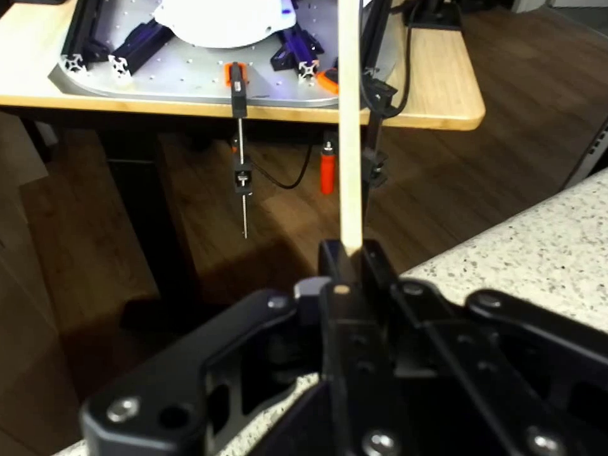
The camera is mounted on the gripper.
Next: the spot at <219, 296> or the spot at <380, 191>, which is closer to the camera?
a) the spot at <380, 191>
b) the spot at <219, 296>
b)

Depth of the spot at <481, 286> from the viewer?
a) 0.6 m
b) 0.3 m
b)

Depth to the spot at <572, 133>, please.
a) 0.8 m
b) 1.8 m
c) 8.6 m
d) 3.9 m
b)

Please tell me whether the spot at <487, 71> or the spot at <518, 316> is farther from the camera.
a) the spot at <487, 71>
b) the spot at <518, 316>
a)

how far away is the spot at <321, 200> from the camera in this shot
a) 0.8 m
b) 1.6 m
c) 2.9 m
b)

